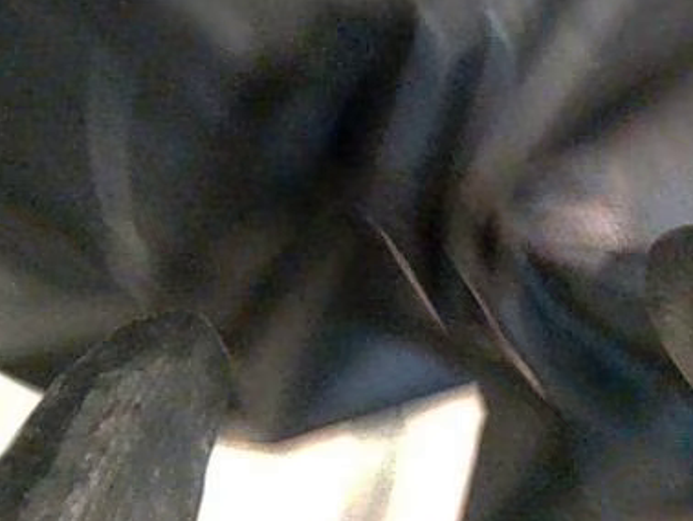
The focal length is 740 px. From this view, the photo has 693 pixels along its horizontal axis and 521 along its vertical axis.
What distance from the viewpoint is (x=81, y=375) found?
0.251 ft

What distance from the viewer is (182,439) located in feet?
0.267

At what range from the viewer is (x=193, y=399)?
0.288 feet

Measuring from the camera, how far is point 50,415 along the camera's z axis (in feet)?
0.233

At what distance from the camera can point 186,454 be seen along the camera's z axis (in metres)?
0.082

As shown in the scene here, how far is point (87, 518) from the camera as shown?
64 mm

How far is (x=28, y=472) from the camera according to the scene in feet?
0.215
